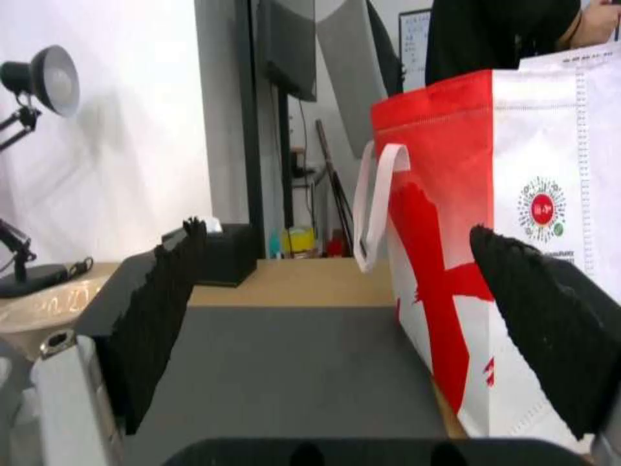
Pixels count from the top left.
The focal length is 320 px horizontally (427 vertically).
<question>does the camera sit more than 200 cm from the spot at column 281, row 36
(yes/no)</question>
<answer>no</answer>
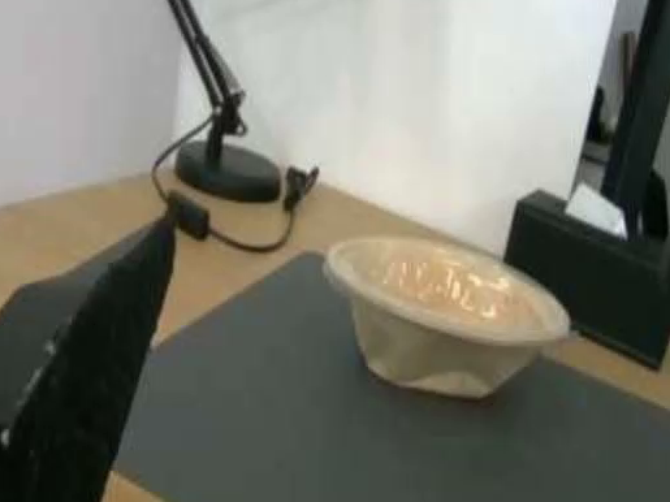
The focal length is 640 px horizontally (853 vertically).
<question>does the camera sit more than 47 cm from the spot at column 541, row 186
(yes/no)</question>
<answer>yes</answer>
